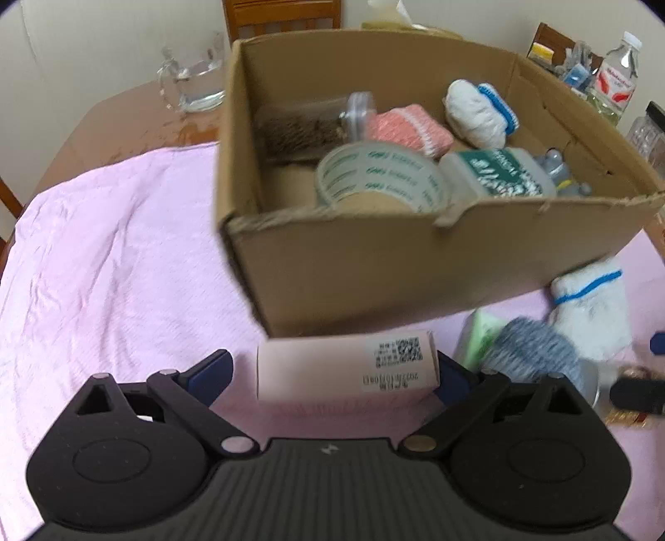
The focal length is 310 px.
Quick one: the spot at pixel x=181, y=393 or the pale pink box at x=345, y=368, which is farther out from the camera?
Looks like the pale pink box at x=345, y=368.
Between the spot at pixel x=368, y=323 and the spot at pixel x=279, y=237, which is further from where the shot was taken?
The spot at pixel x=368, y=323 is farther.
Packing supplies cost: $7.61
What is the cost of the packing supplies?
The packing supplies cost $7.61.
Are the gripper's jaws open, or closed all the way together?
The gripper's jaws are open, with a pale pink box between them.
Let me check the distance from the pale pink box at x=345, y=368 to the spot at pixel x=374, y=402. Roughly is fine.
Roughly 2 centimeters in a straight line.
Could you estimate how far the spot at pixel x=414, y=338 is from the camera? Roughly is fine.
12 centimeters, roughly.
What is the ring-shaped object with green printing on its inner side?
It is a roll of tape.
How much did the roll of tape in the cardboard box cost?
I can't tell from the photo what the roll of tape cost.
